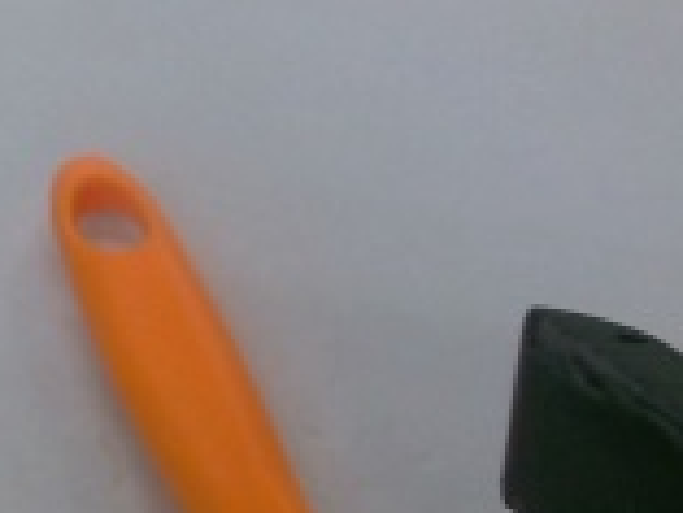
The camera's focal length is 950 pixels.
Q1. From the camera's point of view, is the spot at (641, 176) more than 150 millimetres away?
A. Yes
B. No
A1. A

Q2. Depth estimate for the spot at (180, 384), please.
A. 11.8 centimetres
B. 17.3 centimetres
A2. B

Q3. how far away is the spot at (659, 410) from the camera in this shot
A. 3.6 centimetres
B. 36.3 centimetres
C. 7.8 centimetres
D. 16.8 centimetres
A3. C

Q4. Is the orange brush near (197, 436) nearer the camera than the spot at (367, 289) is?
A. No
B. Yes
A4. B

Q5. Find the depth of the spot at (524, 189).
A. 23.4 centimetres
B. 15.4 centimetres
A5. A

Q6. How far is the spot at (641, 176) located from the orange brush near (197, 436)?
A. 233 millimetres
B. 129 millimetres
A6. B

